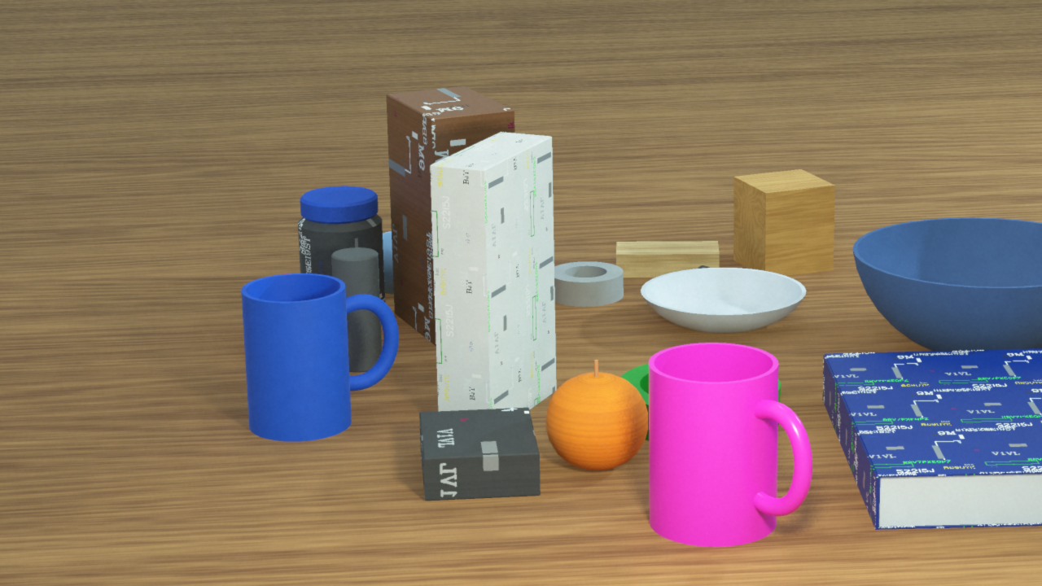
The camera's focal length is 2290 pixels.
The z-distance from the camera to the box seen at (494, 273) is 4.7 feet.
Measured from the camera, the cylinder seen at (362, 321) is 5.1 feet away.
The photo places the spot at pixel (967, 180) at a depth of 6.8 feet.
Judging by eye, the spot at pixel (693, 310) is 5.5 feet from the camera.
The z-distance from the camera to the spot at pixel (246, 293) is 4.7 feet.
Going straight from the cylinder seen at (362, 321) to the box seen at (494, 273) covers 0.6 feet.
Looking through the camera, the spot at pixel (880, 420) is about 4.5 feet away.
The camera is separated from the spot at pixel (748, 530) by 4.2 feet.
